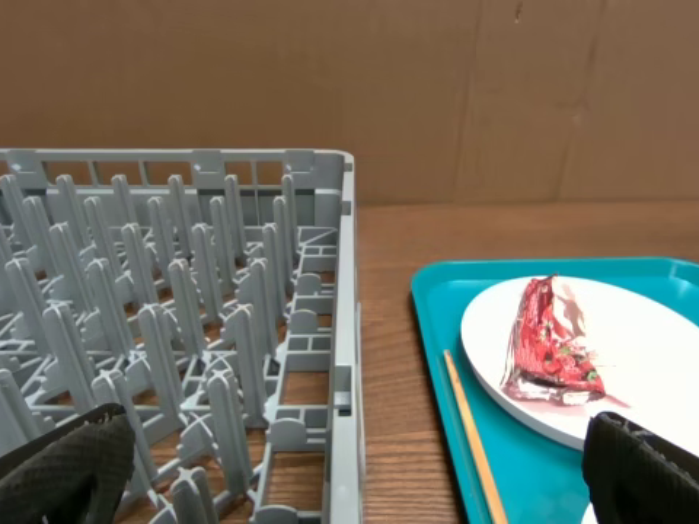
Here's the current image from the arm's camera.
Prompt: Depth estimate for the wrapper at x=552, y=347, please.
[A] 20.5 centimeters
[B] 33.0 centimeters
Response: [B]

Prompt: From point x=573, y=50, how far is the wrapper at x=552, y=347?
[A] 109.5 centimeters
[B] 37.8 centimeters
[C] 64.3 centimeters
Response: [B]

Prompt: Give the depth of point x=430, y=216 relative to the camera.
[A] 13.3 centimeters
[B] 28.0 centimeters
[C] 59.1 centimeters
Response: [C]

